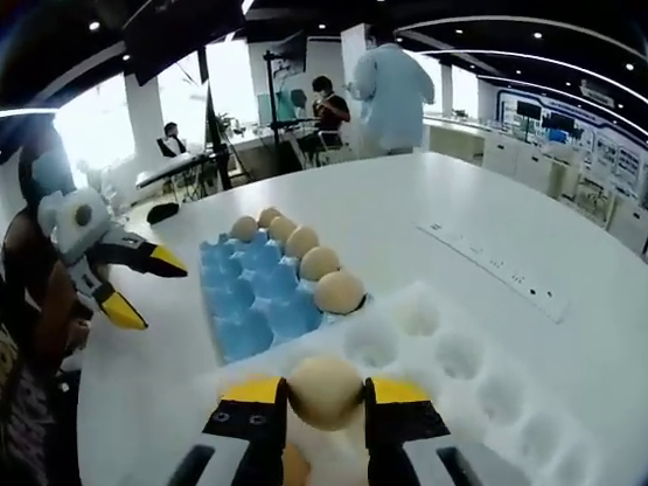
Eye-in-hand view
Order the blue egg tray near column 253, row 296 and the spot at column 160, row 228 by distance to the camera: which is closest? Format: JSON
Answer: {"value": "blue egg tray near column 253, row 296"}
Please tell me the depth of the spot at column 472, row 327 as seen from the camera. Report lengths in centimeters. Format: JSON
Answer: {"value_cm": 17.8}
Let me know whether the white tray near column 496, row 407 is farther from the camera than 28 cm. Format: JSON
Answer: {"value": false}
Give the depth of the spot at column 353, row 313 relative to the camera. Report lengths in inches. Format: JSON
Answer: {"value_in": 8.1}
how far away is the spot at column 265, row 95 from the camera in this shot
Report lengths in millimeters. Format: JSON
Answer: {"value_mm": 3669}
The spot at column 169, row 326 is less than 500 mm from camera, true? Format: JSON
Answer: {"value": true}
